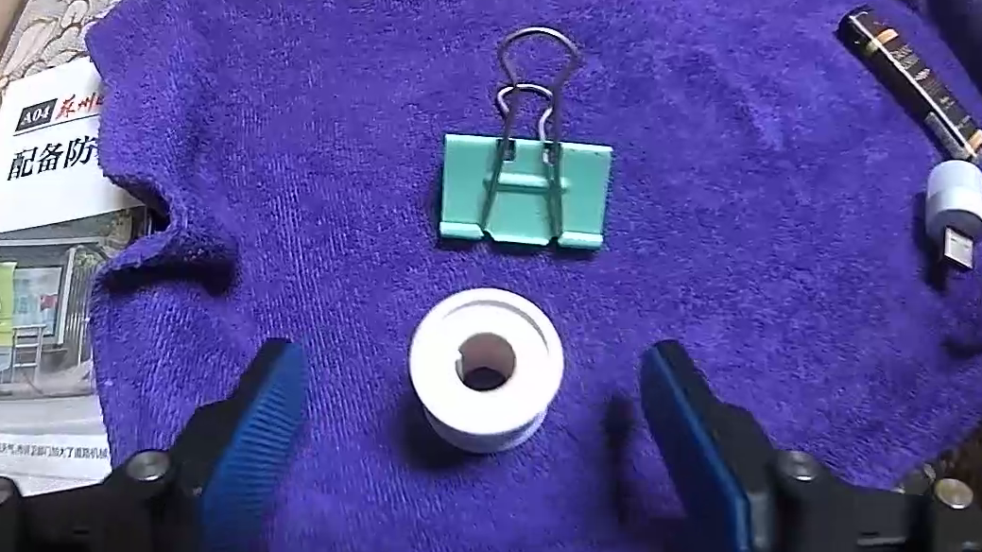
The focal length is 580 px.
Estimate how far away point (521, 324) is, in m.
0.109
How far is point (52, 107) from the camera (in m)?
0.184
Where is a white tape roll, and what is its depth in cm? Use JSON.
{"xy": [473, 333], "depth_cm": 10.9}
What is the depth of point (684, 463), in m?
0.087
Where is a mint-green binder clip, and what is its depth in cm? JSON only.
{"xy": [526, 192], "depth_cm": 14.3}
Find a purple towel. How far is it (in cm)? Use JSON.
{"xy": [290, 72], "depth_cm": 17.4}
